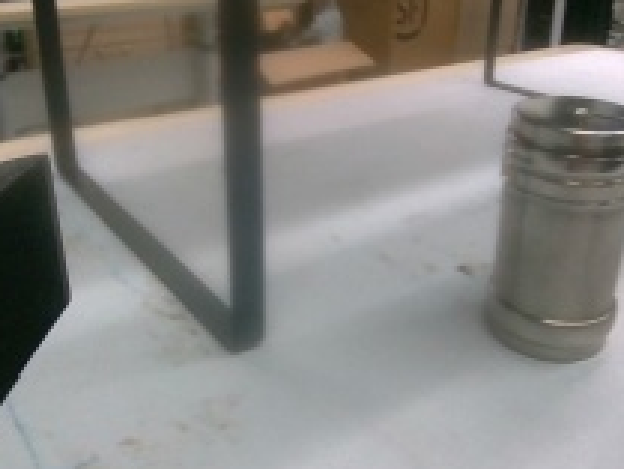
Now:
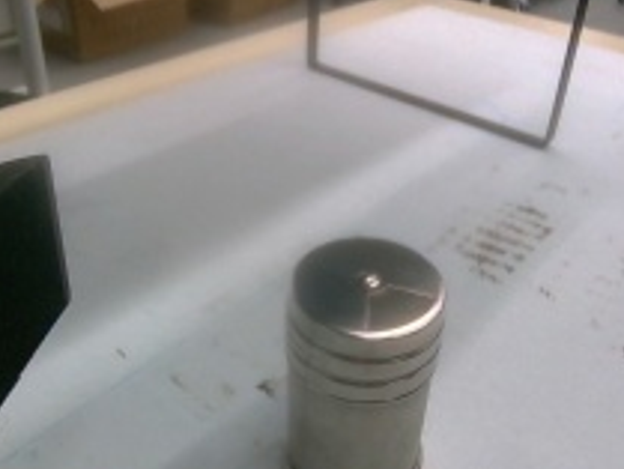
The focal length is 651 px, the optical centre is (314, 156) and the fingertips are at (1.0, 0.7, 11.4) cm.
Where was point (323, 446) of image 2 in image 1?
[533, 258]
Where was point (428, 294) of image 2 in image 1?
out of view
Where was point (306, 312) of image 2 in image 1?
[526, 121]
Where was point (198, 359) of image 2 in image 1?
[402, 248]
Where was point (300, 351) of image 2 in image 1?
[519, 162]
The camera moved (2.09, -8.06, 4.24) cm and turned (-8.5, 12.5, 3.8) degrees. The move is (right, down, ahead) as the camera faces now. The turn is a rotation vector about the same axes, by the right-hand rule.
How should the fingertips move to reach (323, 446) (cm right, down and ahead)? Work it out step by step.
In image 1: (533, 258)
Lens distortion: small
With the camera's turn undone = (533, 258) rotated by (8.5, -12.5, -3.8) degrees = (385, 149)
Parallax in y = 149 - 446 = -297 px
Pixels from centre = 149 - 156 = -7 px
Depth = (focal length * move down - pixels from centre * move ahead) / parallax = (651 * (-8.06) - (-7) * 4.24) / (-297) = (-5247.06 - (-29.68)) / (-297) = -5217.38 / (-297) = 17.6 cm
Right of the camera = (x - centre x) * depth / focal length = (323 - 314) * 17.6 / 651 = 0.2 cm
Down from the camera = (y - centre y) * depth / focal length = (446 - 156) * 17.6 / 651 = 7.8 cm
Offset = (right, down, depth) - fingertips = (0.2, 7.8, 17.6) - (1.0, 0.7, 11.4) = (-0.8, 7.1, 6.2) cm
Between the fingers? no
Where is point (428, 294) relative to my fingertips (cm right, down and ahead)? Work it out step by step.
In image 1: out of view, so can't triangulate
Depth ~ 16.5 cm
Right of the camera = (x - centre x) * depth / focal length = (428 - 314) * 16.5 / 651 = 2.9 cm
Down from the camera = (y - centre y) * depth / focal length = (294 - 156) * 16.5 / 651 = 3.5 cm
Offset = (right, down, depth) - fingertips = (2.9, 3.5, 16.5) - (1.0, 0.7, 11.4) = (1.9, 2.8, 5.1) cm
Between the fingers? no
